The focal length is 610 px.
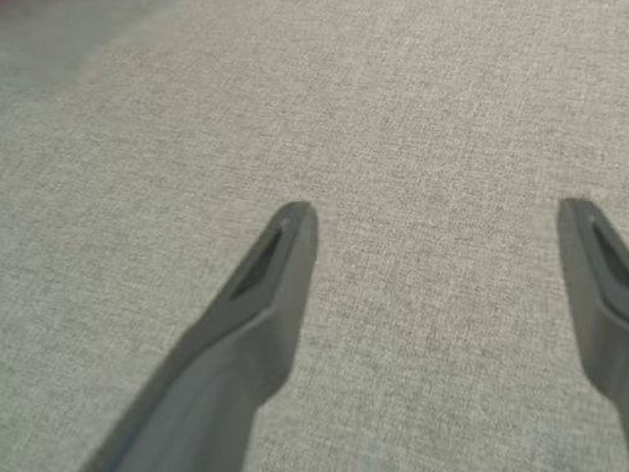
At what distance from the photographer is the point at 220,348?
3.18 inches

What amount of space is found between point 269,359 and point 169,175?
7.31 inches

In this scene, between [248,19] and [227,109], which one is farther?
[248,19]

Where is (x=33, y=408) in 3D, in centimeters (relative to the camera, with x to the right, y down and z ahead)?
(-8.9, 5.5, 21.8)

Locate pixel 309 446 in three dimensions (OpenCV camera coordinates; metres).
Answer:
(-0.001, 0.060, 0.183)

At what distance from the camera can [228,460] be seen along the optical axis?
0.076 m

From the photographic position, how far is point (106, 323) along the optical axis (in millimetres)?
227

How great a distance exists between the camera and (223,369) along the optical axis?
0.079m

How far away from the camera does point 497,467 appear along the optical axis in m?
0.165

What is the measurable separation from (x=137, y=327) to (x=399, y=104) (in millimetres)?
131

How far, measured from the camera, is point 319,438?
0.183 m

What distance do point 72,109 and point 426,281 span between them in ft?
0.650

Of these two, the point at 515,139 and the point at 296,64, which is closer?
the point at 515,139

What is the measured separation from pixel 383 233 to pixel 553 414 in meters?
0.082

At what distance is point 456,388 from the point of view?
17.8cm

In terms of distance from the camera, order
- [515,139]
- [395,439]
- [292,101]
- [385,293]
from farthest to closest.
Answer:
[292,101], [515,139], [385,293], [395,439]

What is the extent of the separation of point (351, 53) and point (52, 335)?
16.8 cm

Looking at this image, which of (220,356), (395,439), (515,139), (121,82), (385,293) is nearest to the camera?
(220,356)

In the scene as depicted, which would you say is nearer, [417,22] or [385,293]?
[385,293]

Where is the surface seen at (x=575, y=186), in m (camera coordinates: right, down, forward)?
(0.093, -0.017, 0.204)

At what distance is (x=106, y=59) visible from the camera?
325mm

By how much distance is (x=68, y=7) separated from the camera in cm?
37.2

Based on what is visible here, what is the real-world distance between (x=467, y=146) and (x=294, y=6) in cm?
14.4
